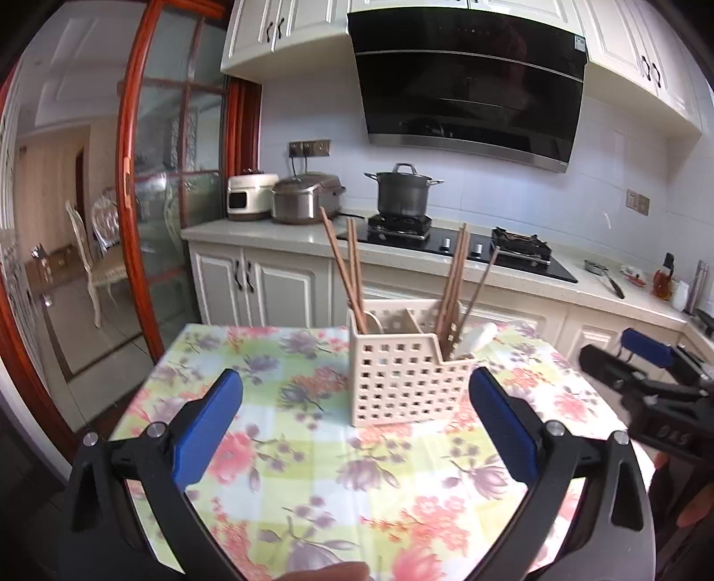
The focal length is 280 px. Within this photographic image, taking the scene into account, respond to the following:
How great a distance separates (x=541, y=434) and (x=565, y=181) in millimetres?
1365

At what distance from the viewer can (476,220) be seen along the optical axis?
116.5 cm

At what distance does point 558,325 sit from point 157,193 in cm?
171.8

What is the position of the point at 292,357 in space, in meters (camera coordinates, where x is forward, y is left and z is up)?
(0.463, 0.110, -0.110)

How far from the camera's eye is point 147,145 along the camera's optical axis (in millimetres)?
866

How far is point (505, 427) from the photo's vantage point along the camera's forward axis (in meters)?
0.077

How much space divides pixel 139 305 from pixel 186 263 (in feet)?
1.305

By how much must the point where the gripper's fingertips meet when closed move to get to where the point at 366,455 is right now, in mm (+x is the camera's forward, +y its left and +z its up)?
(161, -13, -158)

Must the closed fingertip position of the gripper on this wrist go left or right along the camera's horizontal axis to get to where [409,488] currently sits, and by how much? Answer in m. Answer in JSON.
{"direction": "right", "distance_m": 0.060}

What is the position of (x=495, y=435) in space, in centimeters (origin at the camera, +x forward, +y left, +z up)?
(8.4, -5.2, -5.3)

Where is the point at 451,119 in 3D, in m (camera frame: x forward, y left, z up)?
(0.902, -0.388, 0.707)

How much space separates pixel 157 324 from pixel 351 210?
1193mm

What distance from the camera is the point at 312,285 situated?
927 mm

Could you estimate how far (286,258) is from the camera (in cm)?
92.5

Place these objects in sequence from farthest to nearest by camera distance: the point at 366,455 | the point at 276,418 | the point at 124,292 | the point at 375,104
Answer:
the point at 124,292
the point at 375,104
the point at 276,418
the point at 366,455

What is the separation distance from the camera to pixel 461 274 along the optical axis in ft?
1.148

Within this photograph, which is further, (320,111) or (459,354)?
(320,111)

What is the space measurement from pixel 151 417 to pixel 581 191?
161.8cm

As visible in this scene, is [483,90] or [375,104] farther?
[375,104]

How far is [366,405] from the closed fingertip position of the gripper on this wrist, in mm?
204

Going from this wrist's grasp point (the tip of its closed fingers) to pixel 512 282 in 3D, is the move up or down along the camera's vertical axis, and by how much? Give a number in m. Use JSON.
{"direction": "up", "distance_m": 0.067}

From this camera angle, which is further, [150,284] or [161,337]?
[161,337]

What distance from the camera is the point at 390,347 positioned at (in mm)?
276

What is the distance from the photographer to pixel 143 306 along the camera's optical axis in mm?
1023

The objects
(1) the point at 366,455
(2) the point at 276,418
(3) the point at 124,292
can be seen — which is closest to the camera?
(1) the point at 366,455

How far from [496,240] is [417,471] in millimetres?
830

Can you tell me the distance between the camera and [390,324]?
0.351m
